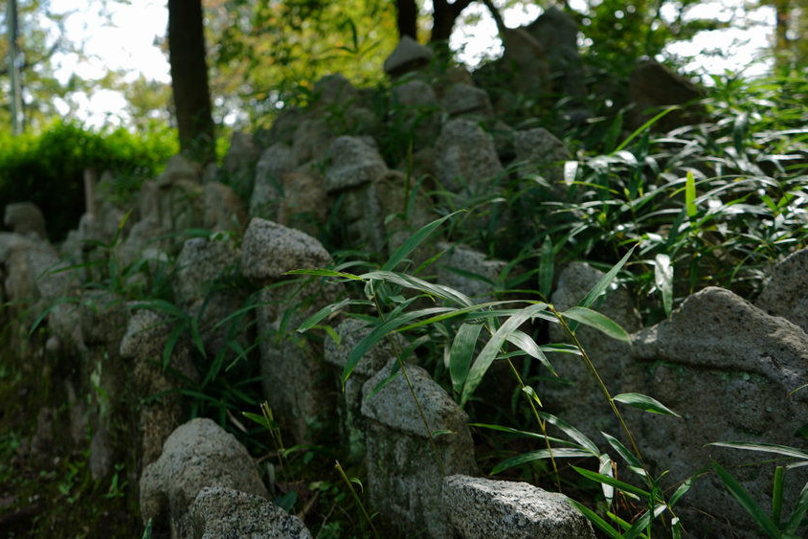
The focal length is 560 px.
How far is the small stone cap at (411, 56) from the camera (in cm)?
330.9
